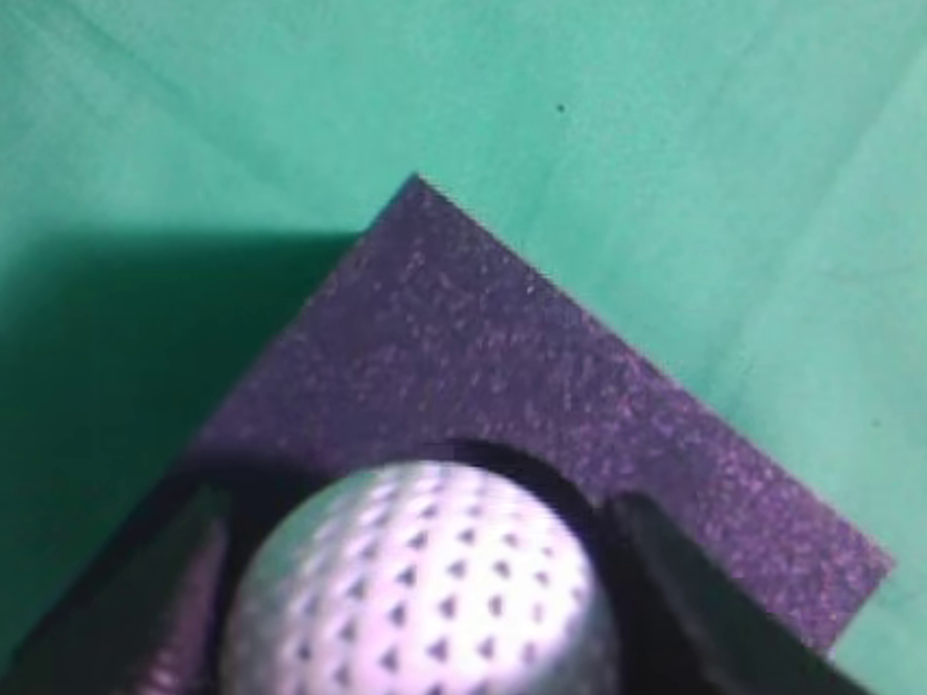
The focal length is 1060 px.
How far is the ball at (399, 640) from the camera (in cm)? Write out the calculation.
Actual size ≈ 3.5 cm
Endpoints: (224, 640), (617, 640)
Apparent size = 617 - 224 = 393 px
Depth = focal length × actual size / apparent size = 1060 × 3.5 / 393 = 9.4 cm
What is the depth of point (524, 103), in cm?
23.0
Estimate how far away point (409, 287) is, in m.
0.141
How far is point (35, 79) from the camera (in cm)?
23.3
